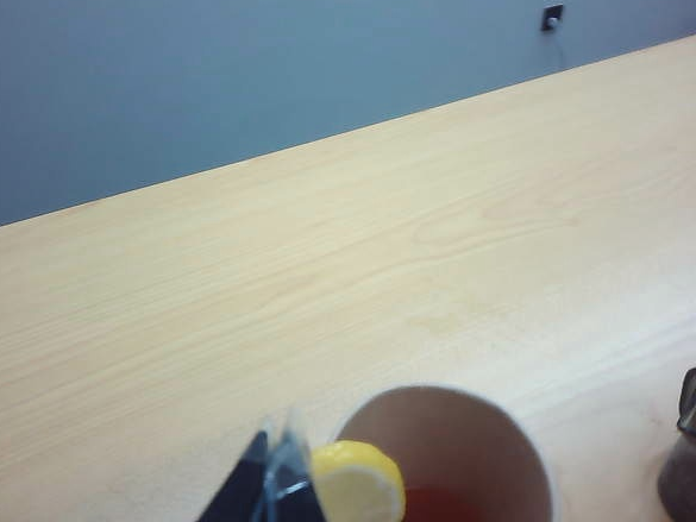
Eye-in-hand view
**Say how far the tool tip is from the paper cup at column 495, row 439.**
approx 12.9 cm

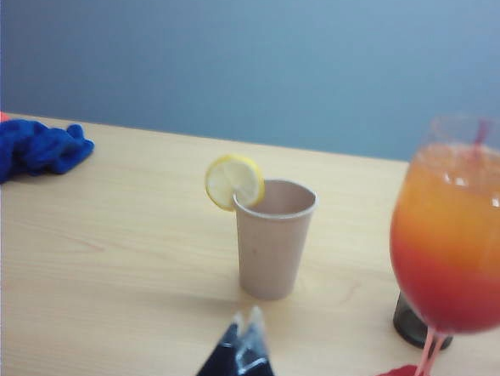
**Say how far the tool tip is from the single paper cup at column 272, row 240.**
approx 21.9 cm

